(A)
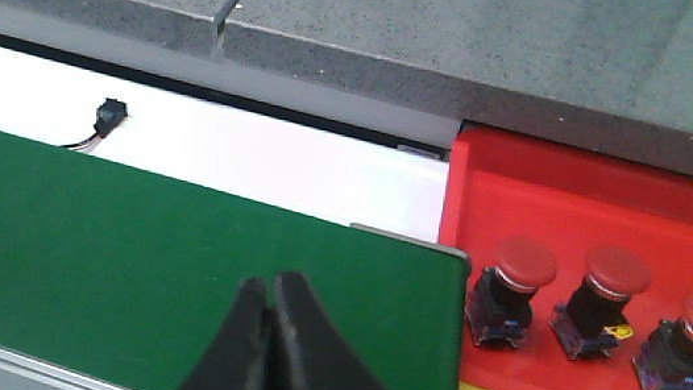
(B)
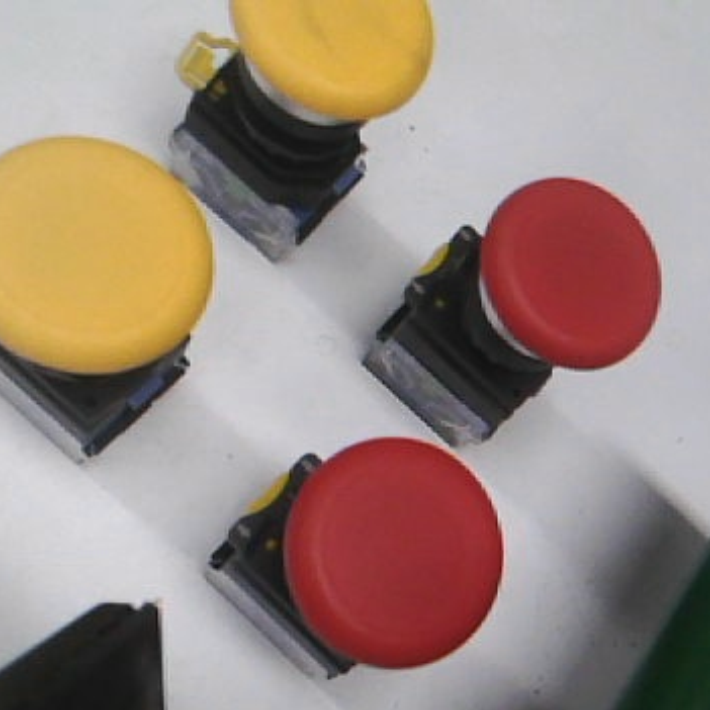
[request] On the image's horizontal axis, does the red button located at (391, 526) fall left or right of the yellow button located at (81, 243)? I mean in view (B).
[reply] Right
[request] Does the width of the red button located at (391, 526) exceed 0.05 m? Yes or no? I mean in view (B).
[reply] No
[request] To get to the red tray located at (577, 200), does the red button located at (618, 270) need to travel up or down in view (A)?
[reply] Up
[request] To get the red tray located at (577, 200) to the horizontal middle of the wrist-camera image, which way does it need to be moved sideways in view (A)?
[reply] Left
